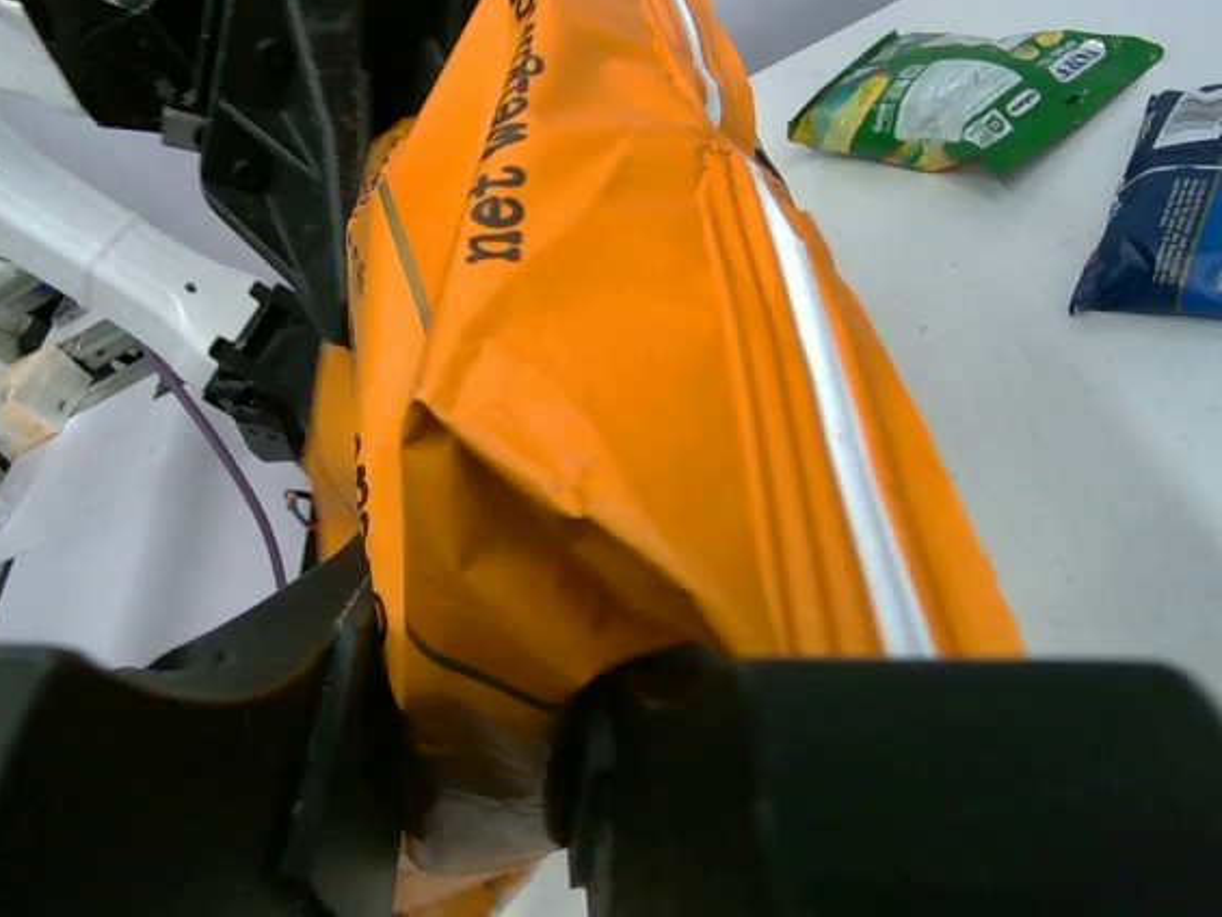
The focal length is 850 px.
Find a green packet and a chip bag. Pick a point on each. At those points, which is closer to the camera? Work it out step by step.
Green packet: pixel (926, 100), depth: about 50.2 cm
Chip bag: pixel (619, 429), depth: about 7.4 cm
Comparison: 7.4 < 50.2
Closer to the camera: chip bag
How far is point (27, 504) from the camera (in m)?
0.896
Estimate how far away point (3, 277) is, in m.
1.312
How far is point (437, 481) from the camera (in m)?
0.074
